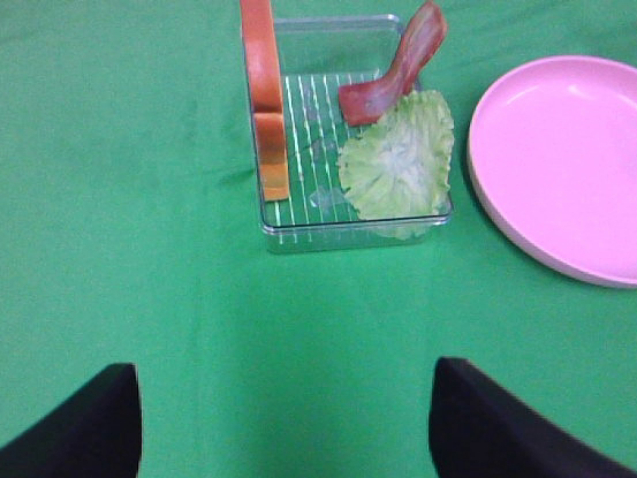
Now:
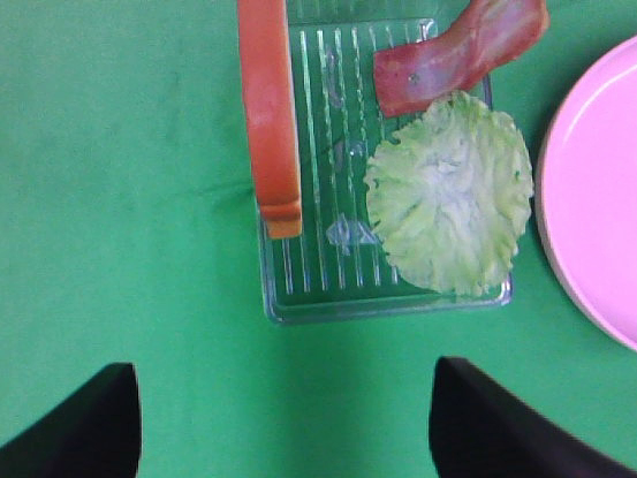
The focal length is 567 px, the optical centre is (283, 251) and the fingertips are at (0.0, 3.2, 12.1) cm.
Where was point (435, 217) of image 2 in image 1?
[393, 183]
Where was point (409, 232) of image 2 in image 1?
[374, 195]
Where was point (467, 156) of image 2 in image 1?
[411, 136]
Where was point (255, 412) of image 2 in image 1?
[252, 332]
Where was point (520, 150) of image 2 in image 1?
[441, 104]
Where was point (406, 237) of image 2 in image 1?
[372, 200]
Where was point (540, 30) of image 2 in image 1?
[442, 35]
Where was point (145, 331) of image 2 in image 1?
[161, 268]
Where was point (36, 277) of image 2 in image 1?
[76, 230]
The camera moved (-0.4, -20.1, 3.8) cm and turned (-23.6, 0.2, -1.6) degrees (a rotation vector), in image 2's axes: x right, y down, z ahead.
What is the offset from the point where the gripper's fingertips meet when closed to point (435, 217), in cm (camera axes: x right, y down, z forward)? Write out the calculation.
In image 1: (393, 183)
Lens distortion: small
Without the rotation = (393, 183) rotated by (23.6, -0.2, 1.6) degrees = (413, -78)
Shift in y = -78 - 217 = -295 px
Pixels from centre = -78 - 251 = -329 px
Depth = (focal length · move down - pixels from centre · move ahead) / shift = (567 · (-20.1) - (-329) · 3.8) / (-295) = (-11396.7 - (-1250.2)) / (-295) = -10146.5 / (-295) = 34.4 cm
Right of the camera = (x - centre x) · depth / focal length = (435 - 283) · 34.4 / 567 = 9.2 cm
Down from the camera = (y - centre y) · depth / focal length = (217 - 251) · 34.4 / 567 = -2.1 cm
From the fingertips = (right, down, depth) - fingertips = (9.2, -2.1, 34.4) - (0.0, 3.2, 12.1) = (9.2, -5.3, 22.3) cm
Between the fingers? no
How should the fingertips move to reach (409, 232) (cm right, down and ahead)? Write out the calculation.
In image 1: (374, 195)
Lens distortion: small
Without the rotation = (374, 195) rotated by (23.6, -0.2, 1.6) degrees = (390, -63)
Shift in y = -63 - 232 = -295 px
Pixels from centre = -63 - 251 = -314 px
Depth = (focal length · move down - pixels from centre · move ahead) / shift = (567 · (-20.1) - (-314) · 3.8) / (-295) = (-11396.7 - (-1193.2)) / (-295) = -10203.5 / (-295) = 34.6 cm
Right of the camera = (x - centre x) · depth / focal length = (409 - 283) · 34.6 / 567 = 7.7 cm
Down from the camera = (y - centre y) · depth / focal length = (232 - 251) · 34.6 / 567 = -1.2 cm
From the fingertips = (right, down, depth) - fingertips = (7.7, -1.2, 34.6) - (0.0, 3.2, 12.1) = (7.7, -4.4, 22.5) cm
Between the fingers? no
